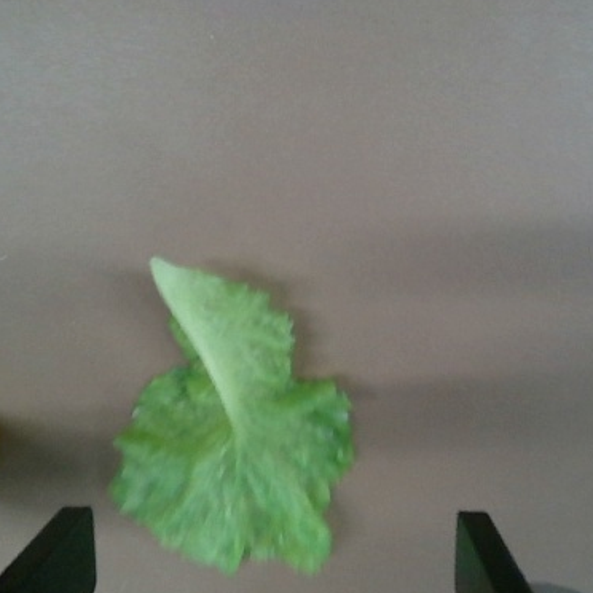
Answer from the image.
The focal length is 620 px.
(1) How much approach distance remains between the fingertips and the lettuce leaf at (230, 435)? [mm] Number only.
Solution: 121
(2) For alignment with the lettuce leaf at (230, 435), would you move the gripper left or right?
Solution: left
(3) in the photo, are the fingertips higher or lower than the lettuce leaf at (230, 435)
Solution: lower
